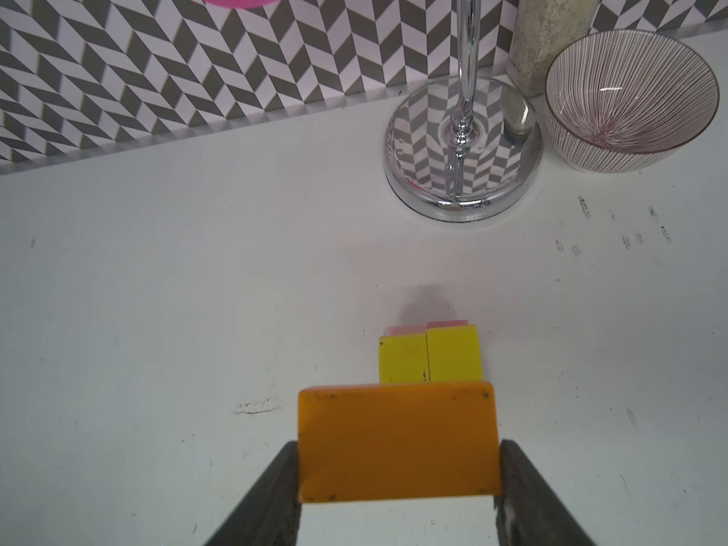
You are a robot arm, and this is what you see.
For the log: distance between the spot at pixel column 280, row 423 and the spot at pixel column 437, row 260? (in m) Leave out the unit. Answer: 0.179
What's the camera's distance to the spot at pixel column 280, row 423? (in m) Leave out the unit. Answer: 0.241
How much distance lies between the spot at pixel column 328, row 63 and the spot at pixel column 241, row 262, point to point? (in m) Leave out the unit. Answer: 0.219
